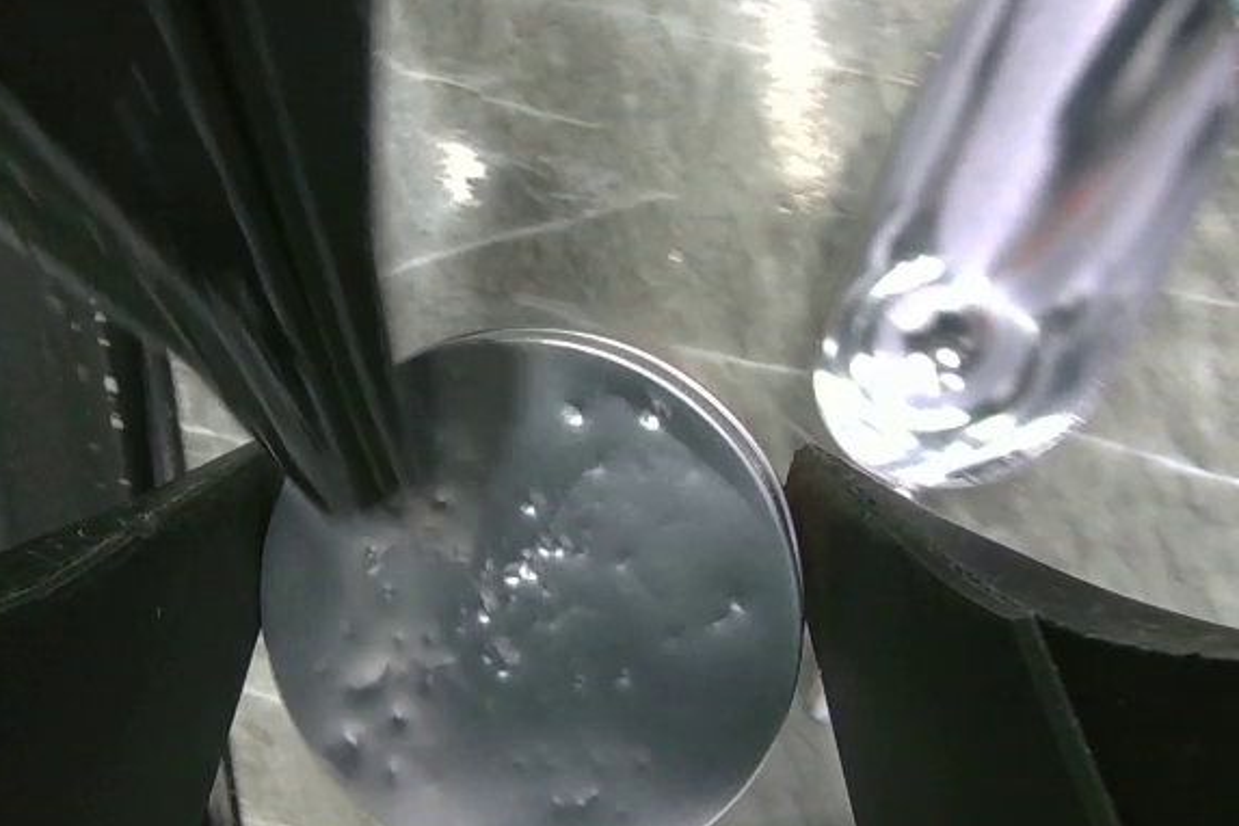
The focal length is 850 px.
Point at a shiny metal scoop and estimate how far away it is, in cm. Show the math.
Location: (1054, 163)
Endpoints: (901, 134), (1166, 267)
Apparent span = √((1166 − 901)² + (267 − 134)²) = 297 px
Real span ≈ 5.5 cm
Depth = focal length × real span / apparent span = 850 × 5.5 / 297 = 15.7 cm
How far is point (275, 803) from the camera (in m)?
0.244
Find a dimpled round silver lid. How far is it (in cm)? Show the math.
Location: (535, 656)
Endpoints: (361, 801), (728, 414)
Apparent span = √((728 − 361)² + (801 − 414)²) = 533 px
Real span ≈ 8.2 cm
Depth = focal length × real span / apparent span = 850 × 8.2 / 533 = 13.1 cm
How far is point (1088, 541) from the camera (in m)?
0.206
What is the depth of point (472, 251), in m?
0.229
